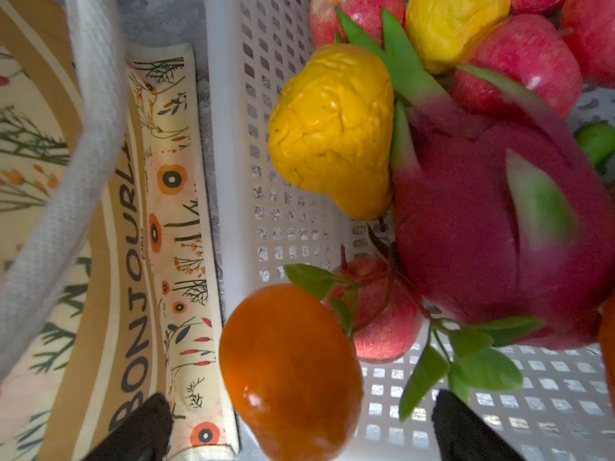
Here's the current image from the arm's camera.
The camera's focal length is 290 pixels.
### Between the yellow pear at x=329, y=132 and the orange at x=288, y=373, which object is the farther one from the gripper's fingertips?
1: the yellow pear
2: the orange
1

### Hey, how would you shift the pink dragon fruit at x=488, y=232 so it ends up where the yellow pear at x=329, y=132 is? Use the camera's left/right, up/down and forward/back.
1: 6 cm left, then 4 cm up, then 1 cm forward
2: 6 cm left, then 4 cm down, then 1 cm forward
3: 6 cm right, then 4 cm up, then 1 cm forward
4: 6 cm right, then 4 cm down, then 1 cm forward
1

